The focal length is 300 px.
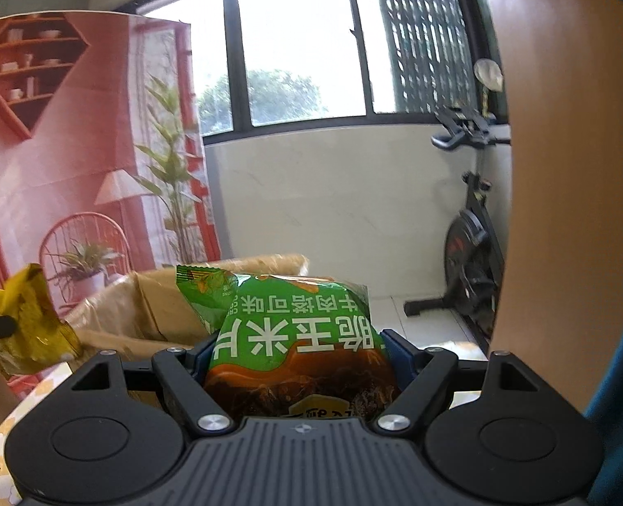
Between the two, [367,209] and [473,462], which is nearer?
[473,462]

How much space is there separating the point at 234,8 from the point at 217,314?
80.76 inches

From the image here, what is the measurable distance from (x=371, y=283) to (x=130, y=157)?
1.376m

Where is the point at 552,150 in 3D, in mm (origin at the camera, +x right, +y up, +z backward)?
(296, 128, -274)

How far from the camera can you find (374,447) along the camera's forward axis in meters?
0.047

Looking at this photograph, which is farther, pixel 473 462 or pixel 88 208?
pixel 88 208

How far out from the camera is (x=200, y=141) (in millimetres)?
1354

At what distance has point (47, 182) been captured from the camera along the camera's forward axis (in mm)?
760

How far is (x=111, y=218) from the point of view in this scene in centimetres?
101.3

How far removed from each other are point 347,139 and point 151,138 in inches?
37.24

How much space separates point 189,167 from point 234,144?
1.095 feet

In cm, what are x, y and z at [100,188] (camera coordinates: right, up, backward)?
(-80.7, 25.4, -95.5)

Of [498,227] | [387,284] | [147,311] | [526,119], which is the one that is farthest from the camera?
[387,284]

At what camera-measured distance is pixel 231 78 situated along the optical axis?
1556 millimetres

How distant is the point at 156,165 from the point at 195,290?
1.269 metres

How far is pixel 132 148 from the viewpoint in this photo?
105.3cm

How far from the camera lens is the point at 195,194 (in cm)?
137.1

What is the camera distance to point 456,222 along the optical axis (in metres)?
1.341

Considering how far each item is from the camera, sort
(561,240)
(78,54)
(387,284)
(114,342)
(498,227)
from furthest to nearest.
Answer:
(387,284) → (498,227) → (78,54) → (561,240) → (114,342)

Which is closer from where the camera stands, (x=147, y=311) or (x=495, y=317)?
(x=147, y=311)

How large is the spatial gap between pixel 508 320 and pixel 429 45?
169.1cm

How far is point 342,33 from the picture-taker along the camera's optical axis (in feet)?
4.697

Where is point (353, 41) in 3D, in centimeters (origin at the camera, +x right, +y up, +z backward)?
(25.1, 121.6, -144.3)
